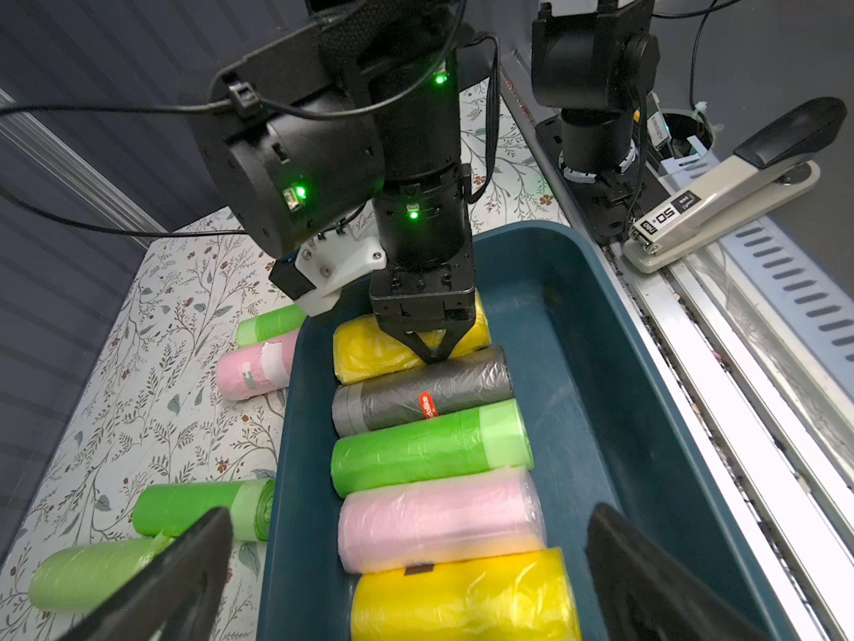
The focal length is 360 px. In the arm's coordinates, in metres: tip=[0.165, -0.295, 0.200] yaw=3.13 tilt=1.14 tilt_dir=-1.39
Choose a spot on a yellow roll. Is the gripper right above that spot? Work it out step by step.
Yellow roll: pixel (500, 597)
Spot straight below the gripper: (507, 562)
Offset right in the picture ≈ -0.005 m
Offset up in the picture ≈ -0.015 m
Picture right, in the arm's axes = (cos(yaw), sin(yaw)) = (cos(3.13), sin(3.13)) = (-1.000, 0.012)
Picture up, in the arm's axes = (-sin(yaw), cos(yaw)) = (-0.012, -1.000)
Move = offset right × picture right + offset up × picture up = -0.005 × (-1.000, 0.012) + (-0.015) × (-0.012, -1.000) = (0.005, 0.015) m
Goal = tip + move = (0.165, -0.295) + (0.005, 0.015) = (0.170, -0.280) m
Length of the move = √(0.005² + 0.015²) = 0.016 m
Lined up (within 0.02 m)? 0.016 < 0.02, so yes
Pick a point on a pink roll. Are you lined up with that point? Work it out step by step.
Pink roll: pixel (461, 517)
Spot straight below the gripper: (507, 562)
Offset right in the picture ≈ -0.021 m
Offset up in the picture ≈ 0.021 m
Picture right, in the arm's axes = (cos(yaw), sin(yaw)) = (cos(3.13), sin(3.13)) = (-1.000, 0.012)
Picture up, in the arm's axes = (-sin(yaw), cos(yaw)) = (-0.012, -1.000)
Move = offset right × picture right + offset up × picture up = -0.021 × (-1.000, 0.012) + 0.021 × (-0.012, -1.000) = (0.021, -0.021) m
Goal = tip + move = (0.165, -0.295) + (0.021, -0.021) = (0.186, -0.316) m
Length of the move = √(0.021² + (-0.021)²) = 0.030 m
Lined up (within 0.02 m)? 0.030 ≥ 0.02, so no
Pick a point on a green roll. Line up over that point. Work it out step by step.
Green roll: pixel (468, 442)
Spot straight below the gripper: (507, 562)
Offset right in the picture ≈ -0.015 m
Offset up in the picture ≈ 0.064 m
Picture right, in the arm's axes = (cos(yaw), sin(yaw)) = (cos(3.13), sin(3.13)) = (-1.000, 0.012)
Picture up, in the arm's axes = (-sin(yaw), cos(yaw)) = (-0.012, -1.000)
Move = offset right × picture right + offset up × picture up = -0.015 × (-1.000, 0.012) + 0.064 × (-0.012, -1.000) = (0.014, -0.064) m
Goal = tip + move = (0.165, -0.295) + (0.014, -0.064) = (0.179, -0.359) m
Length of the move = √(0.014² + (-0.064)²) = 0.066 m
Lined up before moving (within 0.02 m)? 0.066 ≥ 0.02, so no
